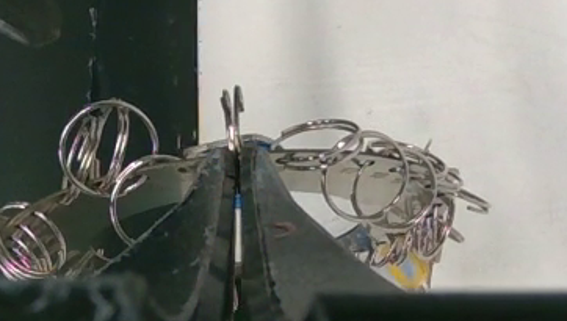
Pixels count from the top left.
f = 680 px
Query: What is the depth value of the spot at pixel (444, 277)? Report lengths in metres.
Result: 0.333 m
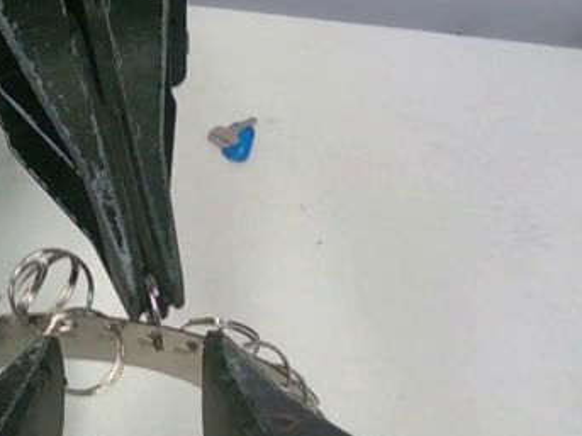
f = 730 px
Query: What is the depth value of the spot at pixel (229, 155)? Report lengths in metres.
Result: 0.625 m
